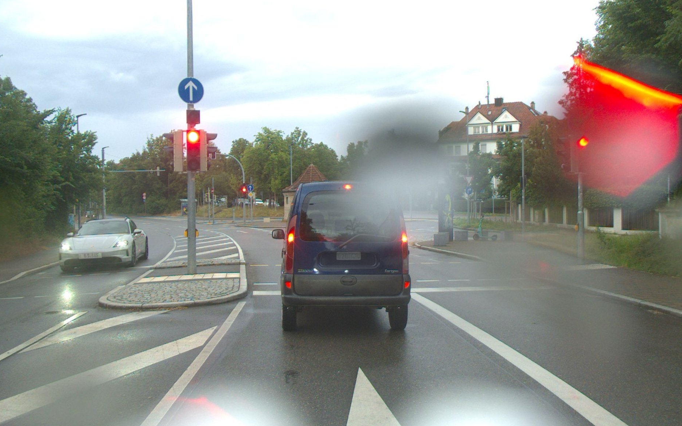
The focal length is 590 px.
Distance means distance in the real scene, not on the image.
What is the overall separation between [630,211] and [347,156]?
46.8 metres

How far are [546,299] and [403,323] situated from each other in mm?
3798

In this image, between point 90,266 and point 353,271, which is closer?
point 353,271

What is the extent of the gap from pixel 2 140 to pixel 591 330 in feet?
72.7

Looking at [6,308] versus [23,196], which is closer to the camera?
[6,308]

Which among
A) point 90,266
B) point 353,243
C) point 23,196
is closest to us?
point 353,243

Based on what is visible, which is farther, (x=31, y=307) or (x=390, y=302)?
(x=31, y=307)

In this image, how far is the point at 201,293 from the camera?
10.1 meters

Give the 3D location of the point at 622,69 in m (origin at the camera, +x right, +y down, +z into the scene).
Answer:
(7.50, -3.65, 15.68)

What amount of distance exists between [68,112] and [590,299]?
36.0m

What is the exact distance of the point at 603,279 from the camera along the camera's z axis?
467 inches

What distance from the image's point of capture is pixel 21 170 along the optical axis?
22.0 metres

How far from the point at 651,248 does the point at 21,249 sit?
22460 mm

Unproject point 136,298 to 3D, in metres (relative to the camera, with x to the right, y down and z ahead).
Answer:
(-3.36, 1.34, 9.72)

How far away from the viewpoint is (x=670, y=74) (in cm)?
1491

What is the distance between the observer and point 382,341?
22.8ft

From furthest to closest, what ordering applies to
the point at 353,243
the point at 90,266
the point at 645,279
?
the point at 90,266, the point at 645,279, the point at 353,243

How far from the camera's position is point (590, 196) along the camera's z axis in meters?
38.4

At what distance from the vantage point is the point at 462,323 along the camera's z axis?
26.2 feet

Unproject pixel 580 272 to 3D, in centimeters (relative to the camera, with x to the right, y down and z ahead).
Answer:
(539, 129, 1327)

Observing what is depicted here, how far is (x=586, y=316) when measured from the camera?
8.53 m

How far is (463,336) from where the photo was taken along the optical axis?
7.18 metres

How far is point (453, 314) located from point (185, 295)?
444 cm
